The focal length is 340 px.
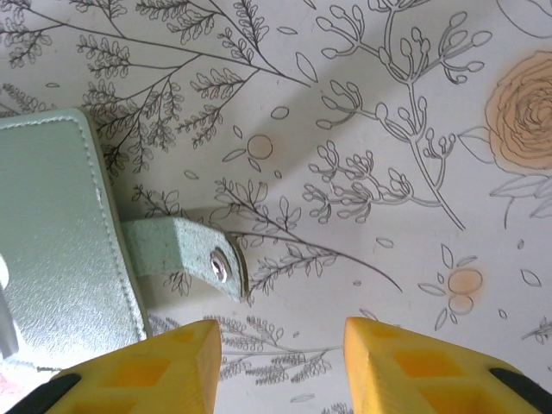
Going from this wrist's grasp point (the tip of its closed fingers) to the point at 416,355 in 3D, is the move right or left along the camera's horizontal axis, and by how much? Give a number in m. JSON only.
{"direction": "right", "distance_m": 0.028}

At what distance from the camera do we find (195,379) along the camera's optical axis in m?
0.069

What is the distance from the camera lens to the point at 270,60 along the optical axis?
0.113m

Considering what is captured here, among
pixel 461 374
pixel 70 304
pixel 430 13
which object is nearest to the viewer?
pixel 461 374

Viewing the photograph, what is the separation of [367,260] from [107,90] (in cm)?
11.5

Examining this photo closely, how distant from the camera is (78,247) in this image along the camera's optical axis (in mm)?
121

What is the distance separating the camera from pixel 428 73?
0.365ft

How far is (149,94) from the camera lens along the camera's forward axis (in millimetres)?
119

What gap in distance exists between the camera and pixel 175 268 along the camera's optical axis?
5.27 inches

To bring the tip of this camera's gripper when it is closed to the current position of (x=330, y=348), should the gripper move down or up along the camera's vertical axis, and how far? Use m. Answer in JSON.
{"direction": "down", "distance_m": 0.024}

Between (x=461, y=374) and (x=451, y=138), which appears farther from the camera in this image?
(x=451, y=138)

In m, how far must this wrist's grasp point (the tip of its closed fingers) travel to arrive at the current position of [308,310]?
0.046

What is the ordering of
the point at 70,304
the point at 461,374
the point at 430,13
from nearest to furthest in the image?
the point at 461,374
the point at 430,13
the point at 70,304

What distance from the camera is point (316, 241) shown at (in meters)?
0.129

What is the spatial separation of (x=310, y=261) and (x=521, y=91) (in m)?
0.093

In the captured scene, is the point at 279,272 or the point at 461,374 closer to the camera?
the point at 461,374

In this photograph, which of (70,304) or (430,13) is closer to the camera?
(430,13)

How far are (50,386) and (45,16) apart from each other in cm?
11.8

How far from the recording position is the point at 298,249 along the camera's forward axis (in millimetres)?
131

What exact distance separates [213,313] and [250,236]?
1.51 inches

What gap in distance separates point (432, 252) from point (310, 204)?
0.165 ft

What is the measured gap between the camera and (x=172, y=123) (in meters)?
0.121

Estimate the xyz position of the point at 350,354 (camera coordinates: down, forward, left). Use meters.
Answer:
(0.039, 0.088, -0.019)

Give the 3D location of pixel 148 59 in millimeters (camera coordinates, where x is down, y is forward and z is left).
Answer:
(-51, 115, 45)

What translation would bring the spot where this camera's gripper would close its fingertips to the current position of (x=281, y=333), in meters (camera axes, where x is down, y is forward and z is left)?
(0.018, 0.048, 0.000)

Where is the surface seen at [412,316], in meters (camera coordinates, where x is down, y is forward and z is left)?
(0.045, 0.135, -0.054)

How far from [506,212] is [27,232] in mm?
174
